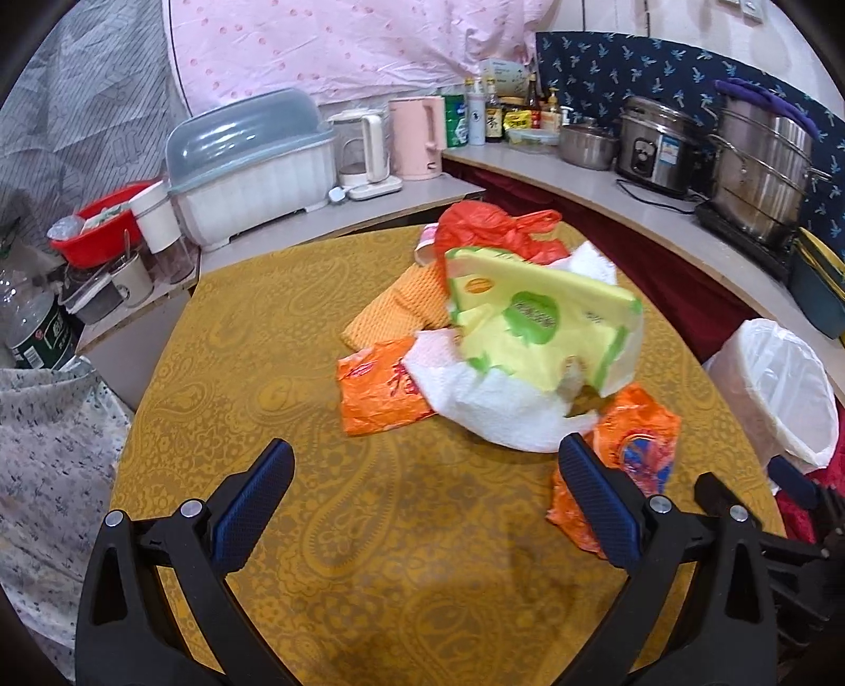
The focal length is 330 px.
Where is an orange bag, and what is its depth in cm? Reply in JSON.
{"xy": [379, 396], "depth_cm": 25.6}
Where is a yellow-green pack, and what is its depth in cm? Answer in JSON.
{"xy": [541, 325], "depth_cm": 23.9}
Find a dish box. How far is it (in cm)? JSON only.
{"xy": [247, 163], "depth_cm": 51.5}
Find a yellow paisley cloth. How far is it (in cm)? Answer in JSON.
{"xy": [409, 555], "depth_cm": 18.9}
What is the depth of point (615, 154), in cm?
71.9
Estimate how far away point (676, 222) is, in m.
0.509
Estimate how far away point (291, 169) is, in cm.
58.7
